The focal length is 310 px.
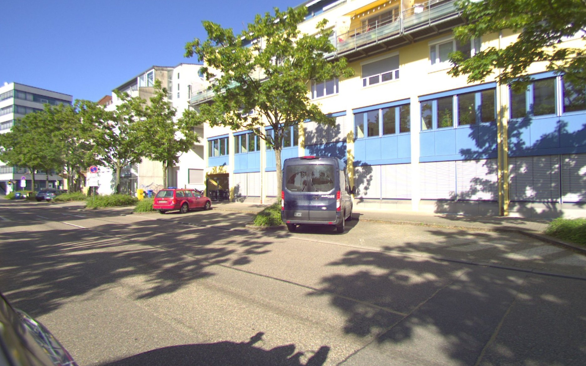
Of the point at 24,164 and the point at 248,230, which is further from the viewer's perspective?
the point at 24,164

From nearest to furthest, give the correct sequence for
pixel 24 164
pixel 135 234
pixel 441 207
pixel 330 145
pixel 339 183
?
pixel 339 183, pixel 135 234, pixel 441 207, pixel 330 145, pixel 24 164

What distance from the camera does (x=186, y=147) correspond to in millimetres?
21963

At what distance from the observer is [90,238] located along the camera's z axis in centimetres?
990

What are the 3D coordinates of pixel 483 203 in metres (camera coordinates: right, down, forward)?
(9.07, 0.95, 14.92)

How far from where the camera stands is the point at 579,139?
500 inches

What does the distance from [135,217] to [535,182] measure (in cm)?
1980

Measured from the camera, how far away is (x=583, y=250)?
23.6 ft

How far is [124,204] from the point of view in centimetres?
2661

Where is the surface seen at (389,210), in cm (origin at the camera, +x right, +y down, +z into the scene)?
(546, 150, 1772)

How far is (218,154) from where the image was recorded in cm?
3112

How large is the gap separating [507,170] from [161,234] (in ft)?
48.6

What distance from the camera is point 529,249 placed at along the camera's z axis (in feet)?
25.1

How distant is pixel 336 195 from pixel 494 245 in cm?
435

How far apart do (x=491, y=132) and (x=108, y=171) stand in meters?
48.8

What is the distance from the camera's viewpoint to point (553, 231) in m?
9.21

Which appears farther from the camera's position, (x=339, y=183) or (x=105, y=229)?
(x=105, y=229)

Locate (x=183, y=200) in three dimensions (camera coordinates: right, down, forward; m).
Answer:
(-6.42, 0.99, 18.29)

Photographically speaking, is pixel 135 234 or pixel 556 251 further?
pixel 135 234

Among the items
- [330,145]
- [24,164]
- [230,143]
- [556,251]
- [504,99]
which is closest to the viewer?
[556,251]

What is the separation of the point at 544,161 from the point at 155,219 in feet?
60.6

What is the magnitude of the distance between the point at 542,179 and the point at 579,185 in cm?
120

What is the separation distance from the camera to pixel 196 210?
19660 mm
